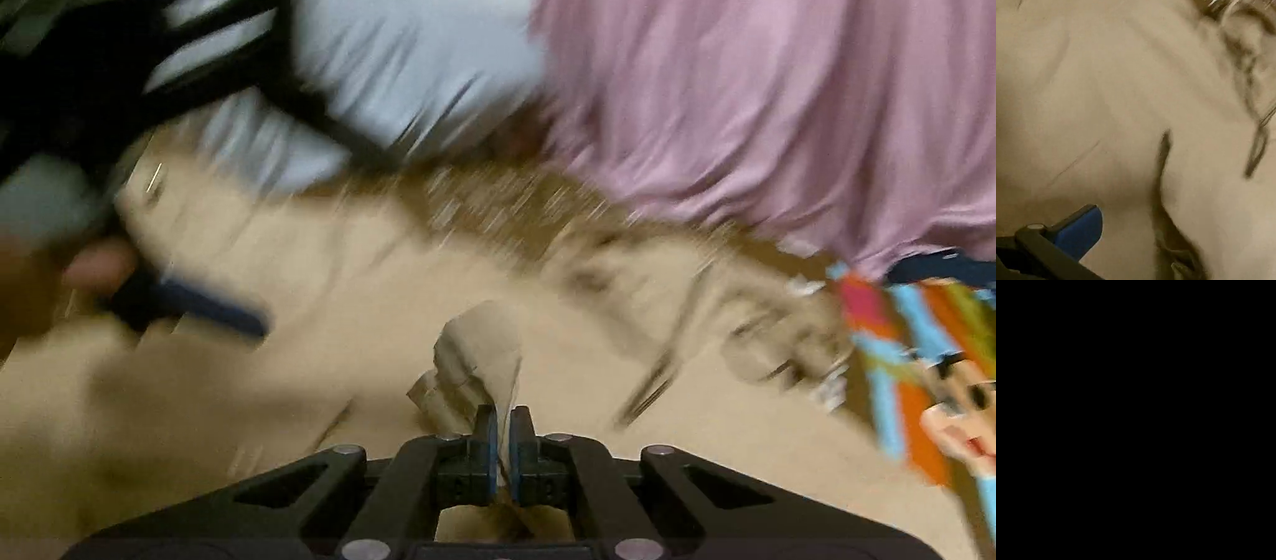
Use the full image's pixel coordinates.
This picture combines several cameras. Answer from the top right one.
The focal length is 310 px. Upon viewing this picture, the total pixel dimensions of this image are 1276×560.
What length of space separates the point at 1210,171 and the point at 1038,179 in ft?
0.548

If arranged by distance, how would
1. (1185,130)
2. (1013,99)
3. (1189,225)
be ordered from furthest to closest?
(1185,130)
(1189,225)
(1013,99)

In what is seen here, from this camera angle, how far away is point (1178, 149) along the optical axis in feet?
0.848

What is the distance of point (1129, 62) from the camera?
0.249 meters

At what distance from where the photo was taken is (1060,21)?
8.20 inches

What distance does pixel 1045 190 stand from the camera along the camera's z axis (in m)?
0.165

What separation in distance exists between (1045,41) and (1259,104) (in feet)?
0.912

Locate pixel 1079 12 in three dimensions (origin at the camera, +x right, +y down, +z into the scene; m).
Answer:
(-0.047, -0.098, 0.226)

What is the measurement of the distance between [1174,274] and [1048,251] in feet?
0.488

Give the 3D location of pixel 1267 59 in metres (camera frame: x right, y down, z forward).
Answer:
(0.167, -0.105, 0.367)

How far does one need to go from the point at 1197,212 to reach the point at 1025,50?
17.8cm

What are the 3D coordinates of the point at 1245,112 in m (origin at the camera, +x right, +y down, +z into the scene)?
(0.130, -0.032, 0.357)

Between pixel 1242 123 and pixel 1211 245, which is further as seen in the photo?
pixel 1242 123

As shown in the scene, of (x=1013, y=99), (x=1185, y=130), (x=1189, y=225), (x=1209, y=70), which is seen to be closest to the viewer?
(x=1013, y=99)

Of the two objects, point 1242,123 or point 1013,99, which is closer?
point 1013,99

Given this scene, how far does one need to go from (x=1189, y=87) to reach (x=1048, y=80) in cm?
15.5

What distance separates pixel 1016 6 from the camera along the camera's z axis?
18.3cm

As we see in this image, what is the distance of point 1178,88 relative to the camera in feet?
0.934

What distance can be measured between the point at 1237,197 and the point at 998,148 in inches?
9.03

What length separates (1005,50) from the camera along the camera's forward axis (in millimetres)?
167

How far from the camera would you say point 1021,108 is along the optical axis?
167 millimetres

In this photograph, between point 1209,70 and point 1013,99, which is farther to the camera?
point 1209,70

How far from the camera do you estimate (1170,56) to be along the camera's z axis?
293 millimetres
